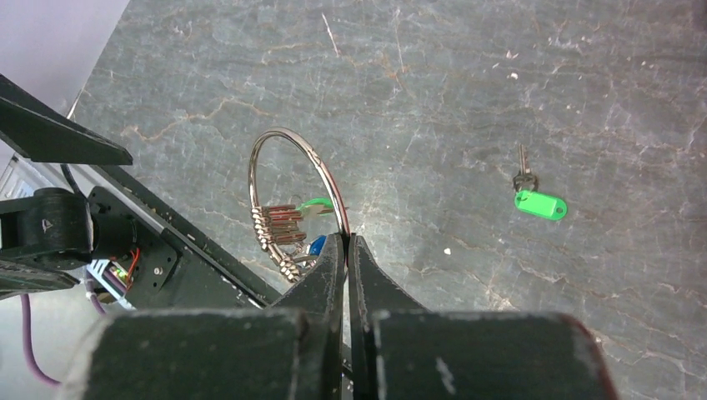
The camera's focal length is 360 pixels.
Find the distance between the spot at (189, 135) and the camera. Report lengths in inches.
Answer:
approx. 20.2 inches
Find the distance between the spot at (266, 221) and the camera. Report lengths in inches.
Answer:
approx. 8.0 inches
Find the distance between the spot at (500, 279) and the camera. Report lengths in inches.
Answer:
approx. 14.4 inches
